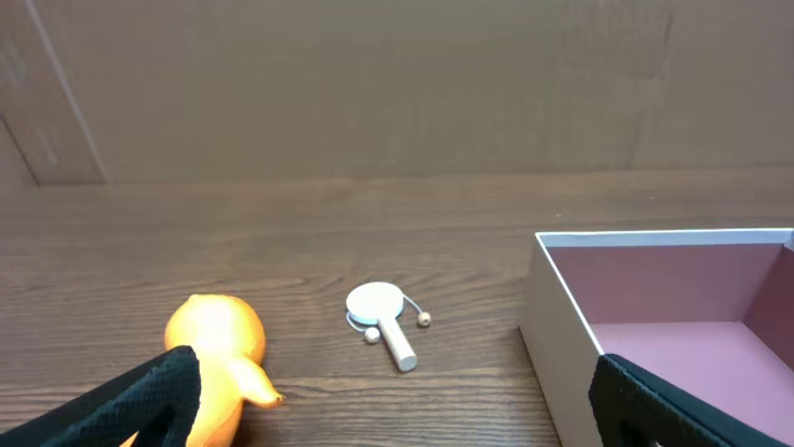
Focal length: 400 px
Q1. A point further along the ray from the orange toy located at (214, 323) past the wooden handle located at (403, 354) lies on which side of the wooden handle located at (403, 354), right or left?
A1. right

Q2. To swap the orange toy located at (214, 323) and the wooden handle located at (403, 354), which way should someone at the camera slide the orange toy located at (214, 323), left or right?
A2. right

